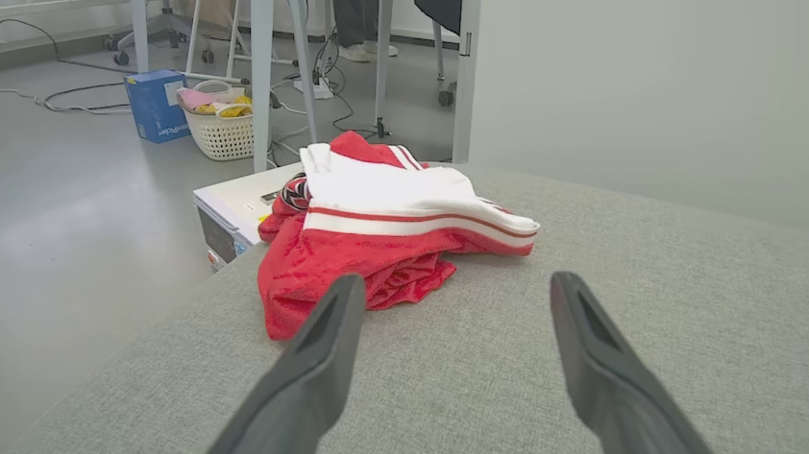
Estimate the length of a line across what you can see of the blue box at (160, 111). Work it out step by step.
Actual size ≈ 19.5 cm
Edge pixels: (152, 71), (167, 140)
Size in the image = sqrt((167 - 152)^2 + (140 - 71)^2) = 71 px
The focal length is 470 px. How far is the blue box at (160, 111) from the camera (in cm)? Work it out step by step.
Distance = focal length * actual size / size in the image = 470 * 19.5 / 71 = 129.1 cm
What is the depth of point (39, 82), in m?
1.890
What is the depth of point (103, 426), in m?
0.230
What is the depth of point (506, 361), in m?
0.259
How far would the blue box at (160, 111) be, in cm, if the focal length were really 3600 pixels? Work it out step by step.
Distance = focal length * actual size / size in the image = 3600 * 19.5 / 71 = 988.7 cm
